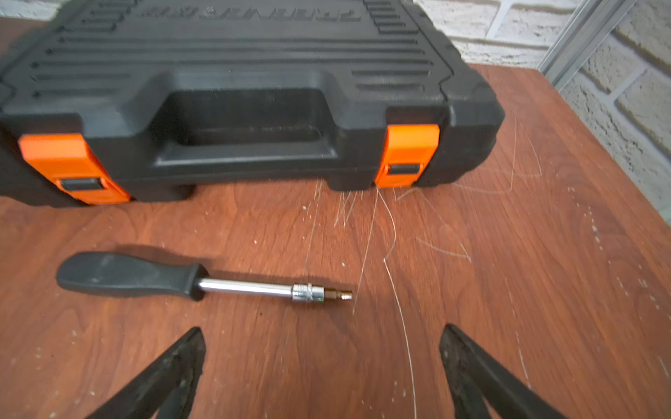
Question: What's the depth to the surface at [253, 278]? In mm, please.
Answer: Around 159 mm.

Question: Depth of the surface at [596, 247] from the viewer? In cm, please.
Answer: 18.9 cm, roughly.

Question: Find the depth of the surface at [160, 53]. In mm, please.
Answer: Looks like 159 mm.

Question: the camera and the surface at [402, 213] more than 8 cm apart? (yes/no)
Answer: yes

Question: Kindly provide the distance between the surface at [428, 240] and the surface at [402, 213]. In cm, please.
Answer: They're about 2.8 cm apart.

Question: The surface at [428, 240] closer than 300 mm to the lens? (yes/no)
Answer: yes

